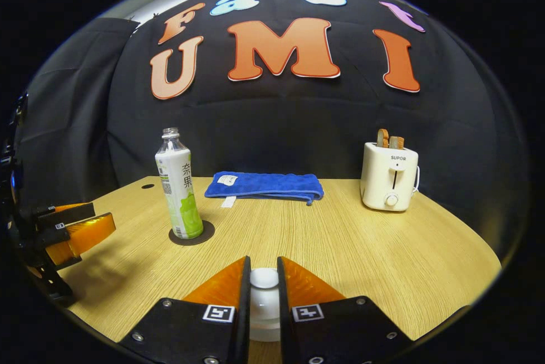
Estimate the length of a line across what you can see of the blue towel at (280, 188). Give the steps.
Actual span ≈ 34.3 cm
Edges: (208, 186), (322, 190)
Span in the image = sqrt((322 - 208)^2 + (190 - 186)^2) = 114 px
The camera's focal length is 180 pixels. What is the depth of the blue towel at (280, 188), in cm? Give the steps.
Depth = focal length * actual span / span in the image = 180 * 34.3 / 114 = 54.2 cm
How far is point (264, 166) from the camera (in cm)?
65.8
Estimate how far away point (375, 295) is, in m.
0.14
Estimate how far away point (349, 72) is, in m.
0.44
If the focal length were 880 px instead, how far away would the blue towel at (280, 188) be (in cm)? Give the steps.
Depth = focal length * actual span / span in the image = 880 * 34.3 / 114 = 264.8 cm
